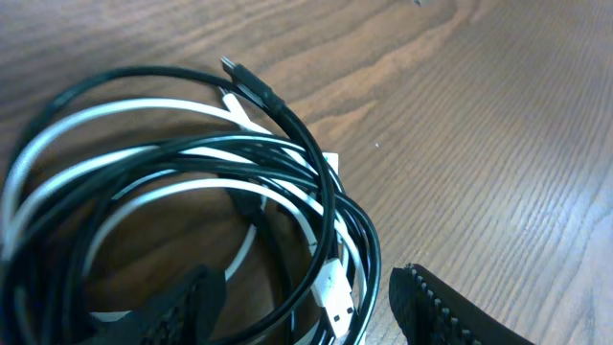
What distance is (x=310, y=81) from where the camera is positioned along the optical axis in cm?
17.4

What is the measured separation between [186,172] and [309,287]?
70mm

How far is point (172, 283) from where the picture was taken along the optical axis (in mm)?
118

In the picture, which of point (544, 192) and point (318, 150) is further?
point (544, 192)

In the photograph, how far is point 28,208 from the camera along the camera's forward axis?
10.5 centimetres

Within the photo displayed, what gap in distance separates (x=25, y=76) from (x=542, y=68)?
35.4cm

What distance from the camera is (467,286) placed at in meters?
0.165

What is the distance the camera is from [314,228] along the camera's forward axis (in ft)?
0.426

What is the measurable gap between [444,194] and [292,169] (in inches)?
3.98

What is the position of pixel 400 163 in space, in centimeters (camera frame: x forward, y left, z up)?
(17.7, -5.2, 0.5)

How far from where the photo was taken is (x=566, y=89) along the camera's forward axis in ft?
0.889

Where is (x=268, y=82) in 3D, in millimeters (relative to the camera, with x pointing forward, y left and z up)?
(164, 21, 48)

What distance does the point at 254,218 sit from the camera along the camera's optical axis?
136mm

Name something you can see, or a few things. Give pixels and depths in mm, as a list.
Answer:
- white plug (334, 297): 111 mm

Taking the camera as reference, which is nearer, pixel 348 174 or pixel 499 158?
pixel 348 174

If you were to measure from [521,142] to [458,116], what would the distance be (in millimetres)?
57

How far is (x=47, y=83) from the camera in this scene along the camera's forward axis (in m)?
0.126

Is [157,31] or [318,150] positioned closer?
[318,150]
